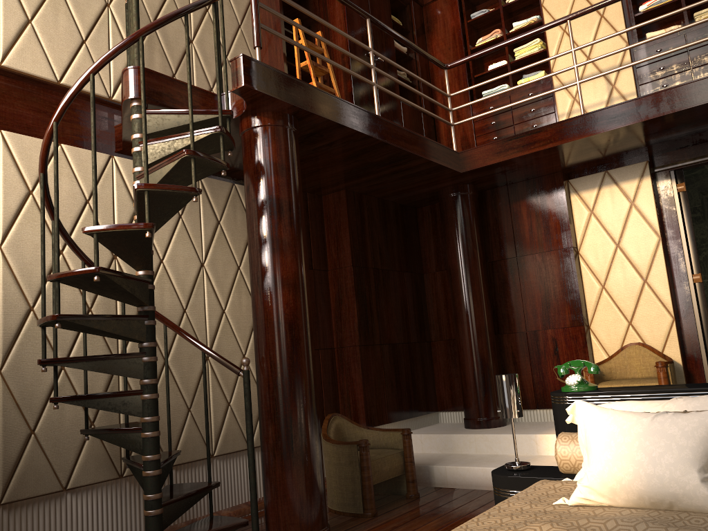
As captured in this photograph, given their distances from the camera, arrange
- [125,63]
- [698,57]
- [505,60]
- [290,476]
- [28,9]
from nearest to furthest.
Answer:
[290,476] → [28,9] → [125,63] → [698,57] → [505,60]

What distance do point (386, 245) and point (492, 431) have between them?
1.70 m

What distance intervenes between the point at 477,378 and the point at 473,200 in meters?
1.42

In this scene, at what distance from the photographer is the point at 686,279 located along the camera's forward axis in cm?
444

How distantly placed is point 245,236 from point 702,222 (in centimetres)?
426

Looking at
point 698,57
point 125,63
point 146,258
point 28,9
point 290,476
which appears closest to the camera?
point 146,258

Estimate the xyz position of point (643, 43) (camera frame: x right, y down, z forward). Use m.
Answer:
(1.86, -1.43, 3.94)

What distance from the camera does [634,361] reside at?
14.3ft

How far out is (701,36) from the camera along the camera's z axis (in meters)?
4.43

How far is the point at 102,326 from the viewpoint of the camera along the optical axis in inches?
104

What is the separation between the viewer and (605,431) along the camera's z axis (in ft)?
6.04

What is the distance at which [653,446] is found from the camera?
172 cm

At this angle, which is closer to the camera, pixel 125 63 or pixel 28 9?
pixel 28 9

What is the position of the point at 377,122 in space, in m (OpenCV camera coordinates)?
(0.15, -0.89, 3.81)

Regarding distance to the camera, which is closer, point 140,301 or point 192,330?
point 140,301

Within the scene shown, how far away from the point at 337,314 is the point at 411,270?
3.13 ft

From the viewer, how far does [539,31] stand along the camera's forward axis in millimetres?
4372

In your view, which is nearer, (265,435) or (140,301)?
(140,301)

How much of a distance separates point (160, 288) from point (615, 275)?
3.27m

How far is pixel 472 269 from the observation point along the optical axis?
15.9 feet

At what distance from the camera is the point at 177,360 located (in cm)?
360

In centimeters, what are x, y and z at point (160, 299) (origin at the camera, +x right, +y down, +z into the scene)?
(-113, 20, 357)

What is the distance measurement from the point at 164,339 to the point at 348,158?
1686 millimetres
